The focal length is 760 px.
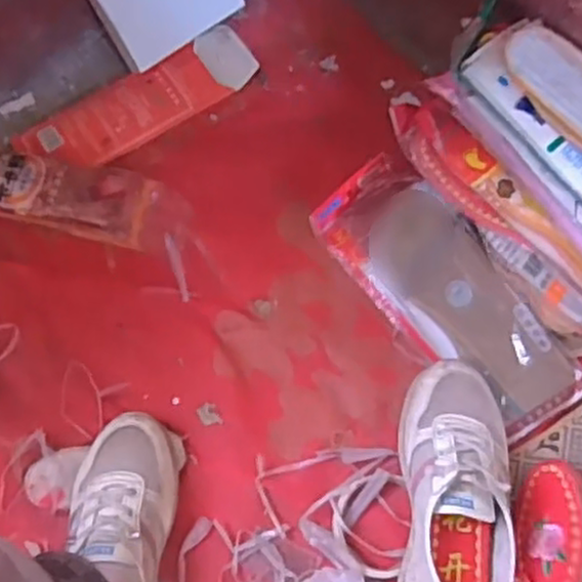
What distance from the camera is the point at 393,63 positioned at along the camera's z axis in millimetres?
921

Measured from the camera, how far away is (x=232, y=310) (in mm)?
774

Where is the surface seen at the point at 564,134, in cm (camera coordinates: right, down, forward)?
(23.8, -13.6, 68.1)

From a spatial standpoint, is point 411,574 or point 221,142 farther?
point 221,142

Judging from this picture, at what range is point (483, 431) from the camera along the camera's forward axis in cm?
68.6

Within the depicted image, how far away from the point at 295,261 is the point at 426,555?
320 millimetres

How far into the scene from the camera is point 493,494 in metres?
0.64

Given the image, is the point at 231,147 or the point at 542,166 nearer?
the point at 542,166

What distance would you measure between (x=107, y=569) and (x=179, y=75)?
1.859 ft

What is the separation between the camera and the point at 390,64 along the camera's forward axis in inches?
36.21

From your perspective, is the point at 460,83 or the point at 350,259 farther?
the point at 350,259

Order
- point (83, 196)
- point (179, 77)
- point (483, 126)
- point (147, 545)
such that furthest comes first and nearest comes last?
1. point (179, 77)
2. point (83, 196)
3. point (483, 126)
4. point (147, 545)

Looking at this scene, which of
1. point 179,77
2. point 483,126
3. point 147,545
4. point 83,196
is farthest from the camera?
point 179,77

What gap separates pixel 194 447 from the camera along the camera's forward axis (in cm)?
73.4

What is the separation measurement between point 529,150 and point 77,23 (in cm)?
53.3

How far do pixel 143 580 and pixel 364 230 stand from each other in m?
0.41

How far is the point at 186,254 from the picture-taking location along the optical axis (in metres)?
0.79

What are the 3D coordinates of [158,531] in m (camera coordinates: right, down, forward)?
(-0.118, 0.214, 0.668)

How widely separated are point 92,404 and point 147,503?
135 mm

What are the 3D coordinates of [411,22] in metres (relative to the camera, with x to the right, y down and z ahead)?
(0.140, -0.314, 0.902)

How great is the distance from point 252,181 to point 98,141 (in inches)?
7.03

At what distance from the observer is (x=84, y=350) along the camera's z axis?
76.1cm

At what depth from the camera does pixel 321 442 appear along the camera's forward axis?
28.65 inches
